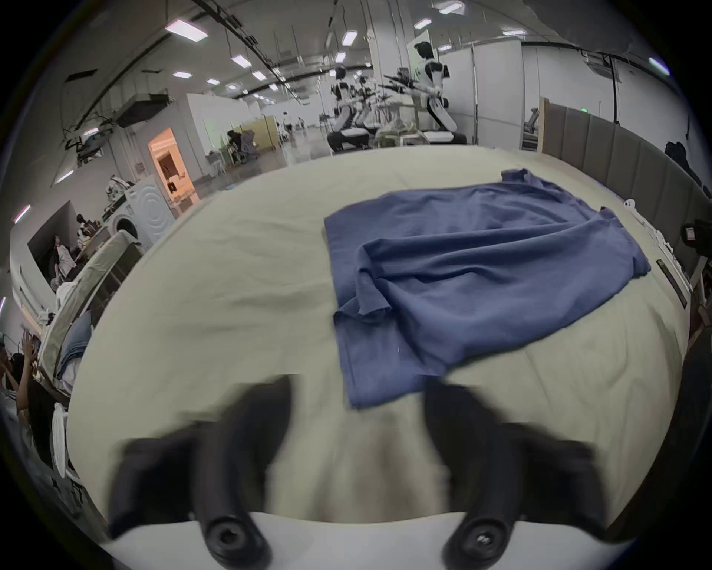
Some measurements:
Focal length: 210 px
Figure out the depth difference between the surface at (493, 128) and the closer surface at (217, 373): 1.847 metres more distance.
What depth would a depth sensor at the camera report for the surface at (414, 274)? Approximately 0.205 metres.
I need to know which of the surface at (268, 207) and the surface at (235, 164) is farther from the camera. The surface at (235, 164) is further.
